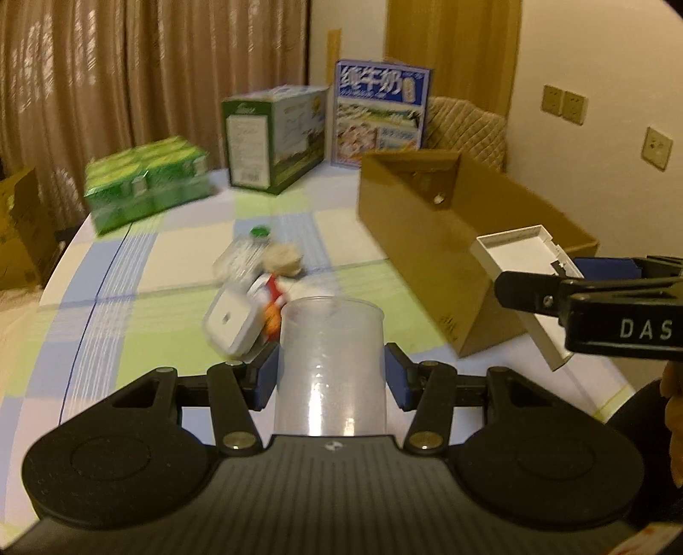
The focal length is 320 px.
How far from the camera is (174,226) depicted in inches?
21.25

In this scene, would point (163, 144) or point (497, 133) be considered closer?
point (163, 144)

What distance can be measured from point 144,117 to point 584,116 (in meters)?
1.713

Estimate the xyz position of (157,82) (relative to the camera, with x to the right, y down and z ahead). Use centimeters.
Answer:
(-82.3, -88.4, 112.9)

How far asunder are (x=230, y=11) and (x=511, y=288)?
1.627m

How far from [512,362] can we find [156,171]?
26.11 inches

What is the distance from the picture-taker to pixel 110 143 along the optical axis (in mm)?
1231

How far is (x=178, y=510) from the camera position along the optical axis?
0.123 ft

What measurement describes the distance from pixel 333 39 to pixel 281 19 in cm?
51.2

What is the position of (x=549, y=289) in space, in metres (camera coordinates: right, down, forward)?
(0.095, 0.008, 0.117)

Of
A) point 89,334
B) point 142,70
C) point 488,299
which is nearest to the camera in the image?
point 488,299

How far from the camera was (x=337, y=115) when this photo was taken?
726 millimetres

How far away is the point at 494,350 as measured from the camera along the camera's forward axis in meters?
0.342

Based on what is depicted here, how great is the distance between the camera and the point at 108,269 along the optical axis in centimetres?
43.1

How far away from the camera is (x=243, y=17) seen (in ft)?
3.557

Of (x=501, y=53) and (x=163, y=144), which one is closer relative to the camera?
(x=163, y=144)

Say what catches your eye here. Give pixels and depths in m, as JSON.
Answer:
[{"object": "table", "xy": [128, 273], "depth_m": 0.429}]

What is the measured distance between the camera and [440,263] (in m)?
0.340
